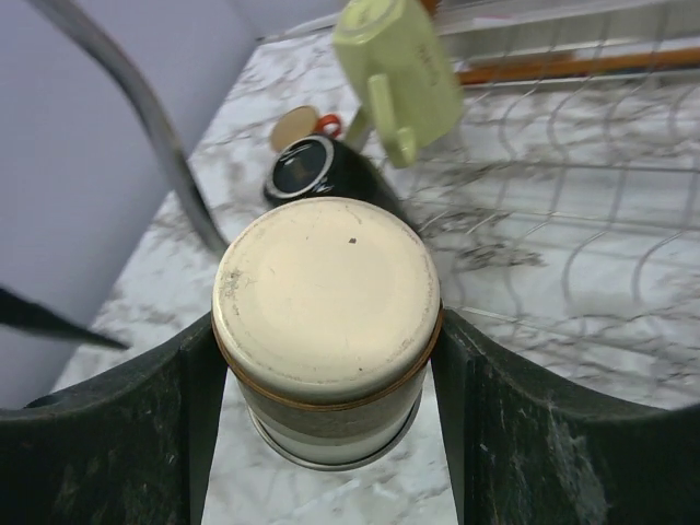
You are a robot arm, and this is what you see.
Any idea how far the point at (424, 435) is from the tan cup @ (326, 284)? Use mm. 240 millimetres
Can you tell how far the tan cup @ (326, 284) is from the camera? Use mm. 118 millimetres
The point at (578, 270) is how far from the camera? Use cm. 31.7 centimetres
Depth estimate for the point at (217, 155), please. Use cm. 63.7 centimetres
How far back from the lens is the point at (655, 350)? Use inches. 10.7 inches
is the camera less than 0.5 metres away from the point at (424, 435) Yes
